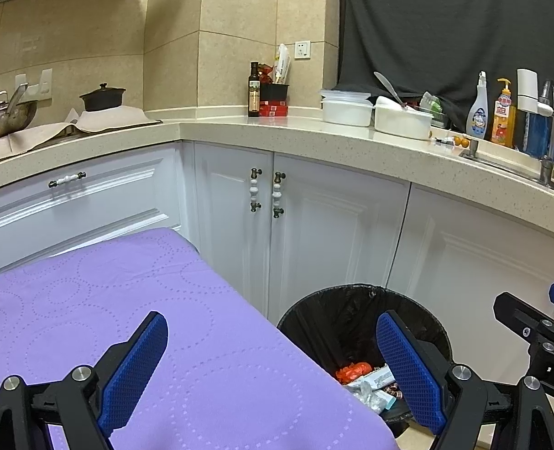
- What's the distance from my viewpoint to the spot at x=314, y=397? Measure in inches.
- Roughly 8 in.
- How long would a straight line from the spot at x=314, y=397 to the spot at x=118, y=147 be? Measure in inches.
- 32 in or so.
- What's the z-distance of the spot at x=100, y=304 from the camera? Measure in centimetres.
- Close to 30 cm.
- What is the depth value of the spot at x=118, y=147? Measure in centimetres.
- Roughly 72 cm.
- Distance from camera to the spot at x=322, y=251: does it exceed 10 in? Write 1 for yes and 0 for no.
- 1
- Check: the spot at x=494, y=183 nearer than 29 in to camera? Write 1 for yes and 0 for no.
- 1
